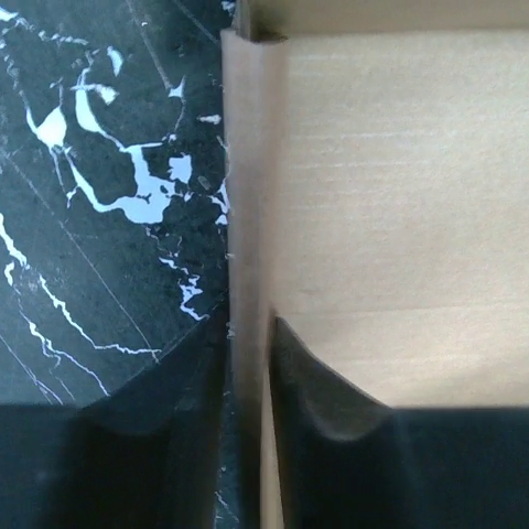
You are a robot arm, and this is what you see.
fingertip advance needed to reach the cardboard at (496, 203): 2 cm
the cardboard at (496, 203) left-right offset from the jaws: right by 7 cm
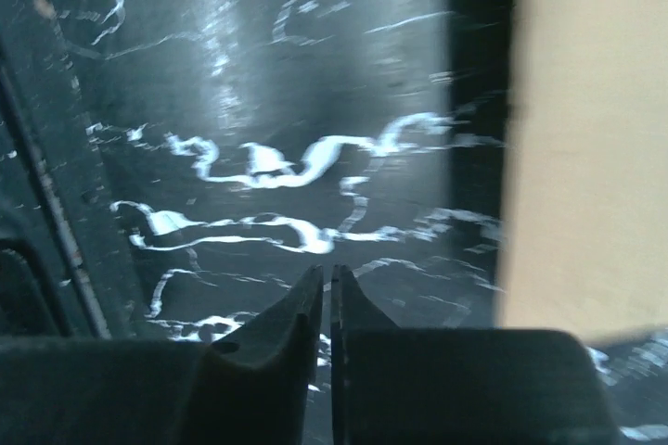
the cardboard at (620, 260) left-right offset from the jaws: right by 12 cm
